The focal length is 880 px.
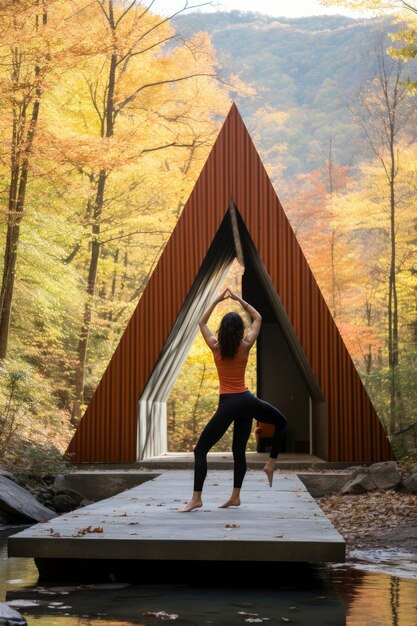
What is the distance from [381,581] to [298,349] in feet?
25.6

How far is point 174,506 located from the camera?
704cm

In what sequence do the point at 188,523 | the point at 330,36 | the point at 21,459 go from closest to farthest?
the point at 188,523
the point at 21,459
the point at 330,36

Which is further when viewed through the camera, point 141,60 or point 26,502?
point 141,60

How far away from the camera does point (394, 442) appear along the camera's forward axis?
15.8 metres

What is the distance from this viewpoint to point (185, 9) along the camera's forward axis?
66.3ft

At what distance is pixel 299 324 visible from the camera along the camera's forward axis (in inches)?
490

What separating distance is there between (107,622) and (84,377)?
1684 centimetres

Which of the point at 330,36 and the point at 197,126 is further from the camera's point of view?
the point at 330,36

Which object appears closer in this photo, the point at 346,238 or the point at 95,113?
the point at 95,113

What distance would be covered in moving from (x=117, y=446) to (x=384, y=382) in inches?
315

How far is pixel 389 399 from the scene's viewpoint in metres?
19.4

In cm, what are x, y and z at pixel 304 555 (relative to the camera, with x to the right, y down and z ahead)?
(55, 139, 505)

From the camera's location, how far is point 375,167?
78.5 ft

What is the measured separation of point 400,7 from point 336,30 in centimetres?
4163

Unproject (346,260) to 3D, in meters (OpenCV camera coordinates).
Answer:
(4.34, -1.65, 27.75)

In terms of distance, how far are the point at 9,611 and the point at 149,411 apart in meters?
10.3

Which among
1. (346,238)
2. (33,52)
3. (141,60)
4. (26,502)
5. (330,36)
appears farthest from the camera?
(330,36)

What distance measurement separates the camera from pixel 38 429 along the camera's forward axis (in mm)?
17953

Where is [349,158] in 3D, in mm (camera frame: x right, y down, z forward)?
(6066, -6647, 38000)

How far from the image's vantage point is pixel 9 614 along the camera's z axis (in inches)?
151

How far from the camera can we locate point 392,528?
26.9ft

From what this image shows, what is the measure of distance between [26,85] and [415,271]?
38.5ft
